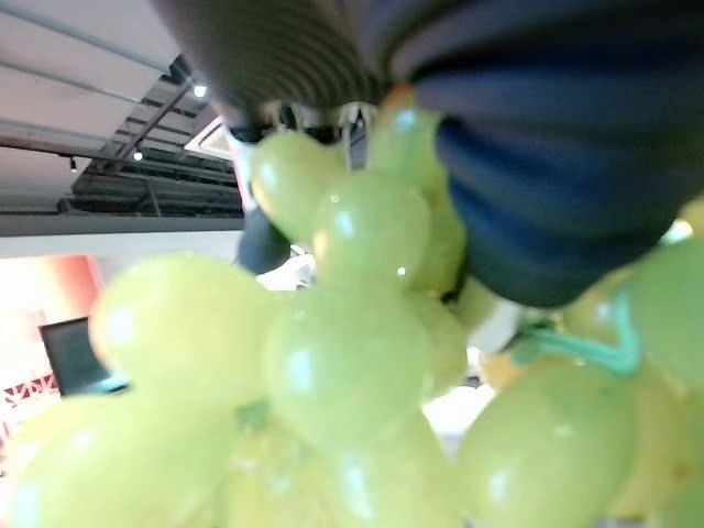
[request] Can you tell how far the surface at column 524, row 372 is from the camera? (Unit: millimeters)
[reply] Roughly 81 mm.
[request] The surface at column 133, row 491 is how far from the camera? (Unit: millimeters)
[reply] Somewhere near 56 mm.
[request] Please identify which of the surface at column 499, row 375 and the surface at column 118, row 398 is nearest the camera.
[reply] The surface at column 118, row 398 is closer.
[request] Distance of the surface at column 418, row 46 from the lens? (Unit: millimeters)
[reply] Approximately 53 mm.
